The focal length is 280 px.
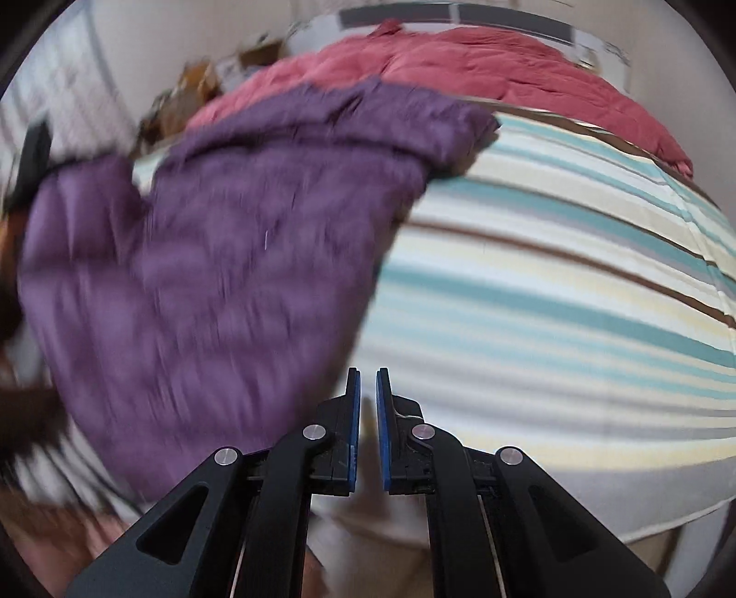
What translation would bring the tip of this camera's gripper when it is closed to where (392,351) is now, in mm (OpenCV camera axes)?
(12, -13, 26)

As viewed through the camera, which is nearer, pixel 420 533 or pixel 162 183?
pixel 420 533

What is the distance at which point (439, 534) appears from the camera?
4.4 centimetres

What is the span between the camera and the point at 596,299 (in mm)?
152

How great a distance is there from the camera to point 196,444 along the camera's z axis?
0.113 meters

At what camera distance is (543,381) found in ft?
0.433

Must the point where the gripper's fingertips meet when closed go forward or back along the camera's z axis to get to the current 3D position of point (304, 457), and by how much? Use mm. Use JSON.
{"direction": "back", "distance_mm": 62}

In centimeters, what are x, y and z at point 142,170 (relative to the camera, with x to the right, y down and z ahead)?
(-61.9, -37.9, 52.2)

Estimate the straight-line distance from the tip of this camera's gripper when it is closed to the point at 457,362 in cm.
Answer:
5.1

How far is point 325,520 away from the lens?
112mm

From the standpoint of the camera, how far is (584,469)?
10.0cm

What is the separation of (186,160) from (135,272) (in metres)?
0.253

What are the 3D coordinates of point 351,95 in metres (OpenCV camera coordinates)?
(-0.022, -0.282, 0.299)

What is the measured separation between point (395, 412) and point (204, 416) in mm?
97

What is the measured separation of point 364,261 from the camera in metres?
0.166

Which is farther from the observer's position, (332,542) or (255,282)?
(255,282)

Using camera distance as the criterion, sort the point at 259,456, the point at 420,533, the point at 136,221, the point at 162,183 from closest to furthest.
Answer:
the point at 259,456
the point at 420,533
the point at 136,221
the point at 162,183

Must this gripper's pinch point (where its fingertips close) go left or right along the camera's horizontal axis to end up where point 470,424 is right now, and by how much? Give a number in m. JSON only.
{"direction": "right", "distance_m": 0.050}

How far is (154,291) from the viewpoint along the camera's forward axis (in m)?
0.170

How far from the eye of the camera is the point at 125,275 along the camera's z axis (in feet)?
0.595

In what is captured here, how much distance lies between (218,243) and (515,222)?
0.229m

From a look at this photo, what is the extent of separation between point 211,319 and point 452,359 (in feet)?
0.457

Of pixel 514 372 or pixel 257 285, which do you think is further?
pixel 257 285

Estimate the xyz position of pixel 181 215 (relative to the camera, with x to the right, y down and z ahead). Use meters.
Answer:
(-0.177, -0.089, 0.217)

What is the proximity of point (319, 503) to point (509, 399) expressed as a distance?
0.111m

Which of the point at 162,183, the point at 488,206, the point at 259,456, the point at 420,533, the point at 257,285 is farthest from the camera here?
the point at 162,183

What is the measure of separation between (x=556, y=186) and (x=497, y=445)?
25.3 centimetres
